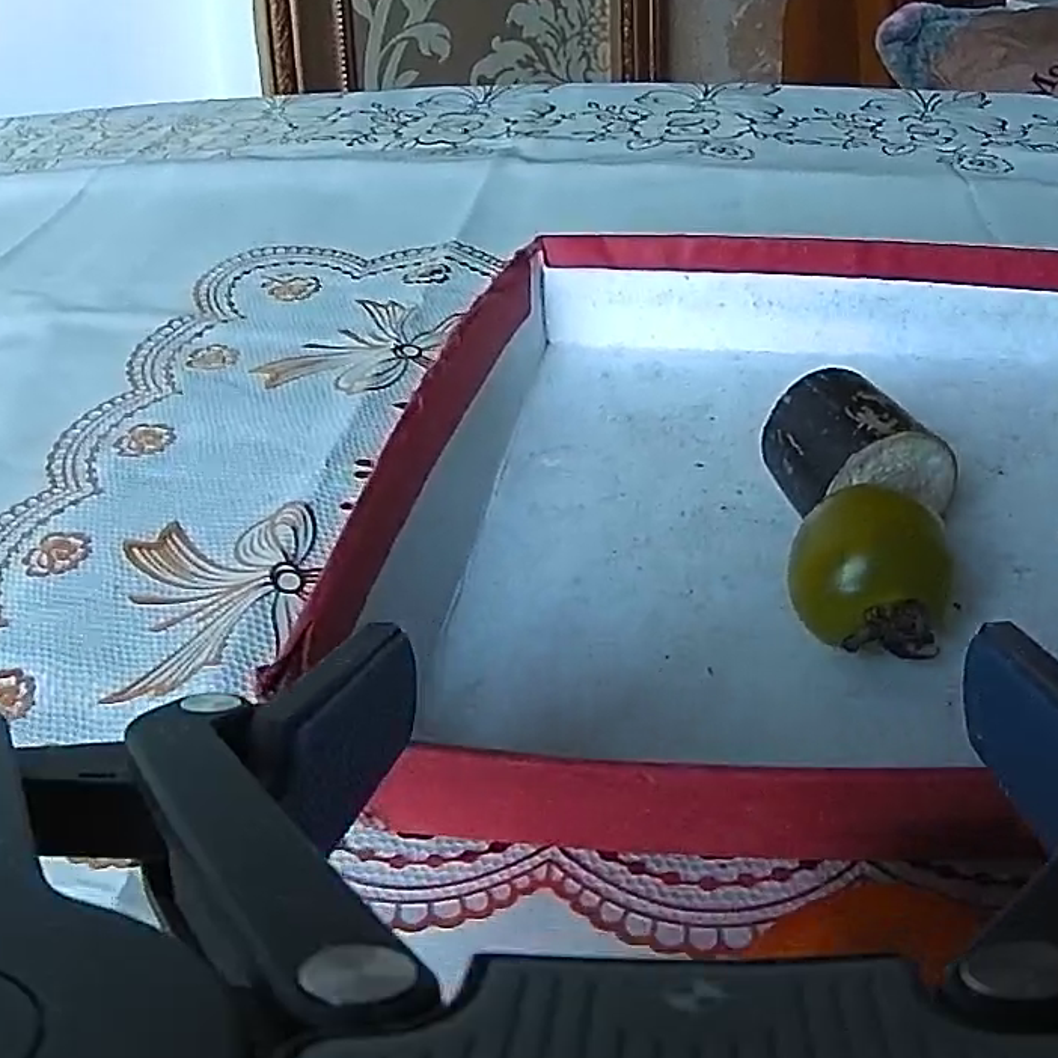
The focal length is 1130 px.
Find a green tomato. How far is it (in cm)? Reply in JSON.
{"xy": [867, 562], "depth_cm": 21.0}
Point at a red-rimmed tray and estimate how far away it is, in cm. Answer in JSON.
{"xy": [573, 528], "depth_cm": 26.2}
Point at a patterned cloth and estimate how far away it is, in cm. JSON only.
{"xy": [21, 419], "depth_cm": 29.6}
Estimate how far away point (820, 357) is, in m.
0.33
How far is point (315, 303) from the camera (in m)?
0.37
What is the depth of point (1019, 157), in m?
0.52
